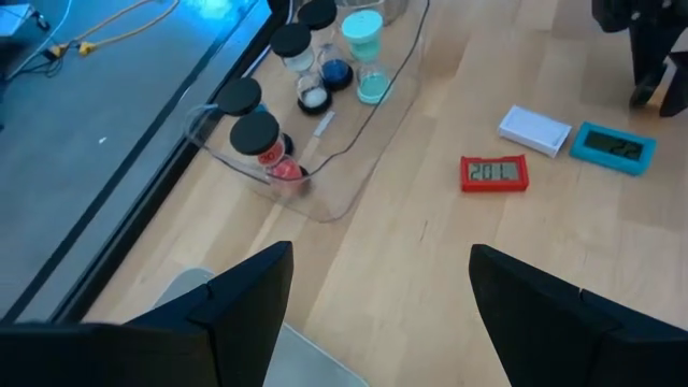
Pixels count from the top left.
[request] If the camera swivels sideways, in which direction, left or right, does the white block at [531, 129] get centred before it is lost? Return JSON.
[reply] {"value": "right"}
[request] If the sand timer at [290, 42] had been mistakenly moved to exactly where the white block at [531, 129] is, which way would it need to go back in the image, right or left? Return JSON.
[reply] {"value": "left"}
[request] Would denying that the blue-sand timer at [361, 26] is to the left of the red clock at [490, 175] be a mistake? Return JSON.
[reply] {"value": "yes"}
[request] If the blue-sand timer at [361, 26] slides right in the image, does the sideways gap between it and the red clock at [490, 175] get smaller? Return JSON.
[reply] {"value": "yes"}
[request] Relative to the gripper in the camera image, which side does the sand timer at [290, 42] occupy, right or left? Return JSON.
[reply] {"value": "left"}
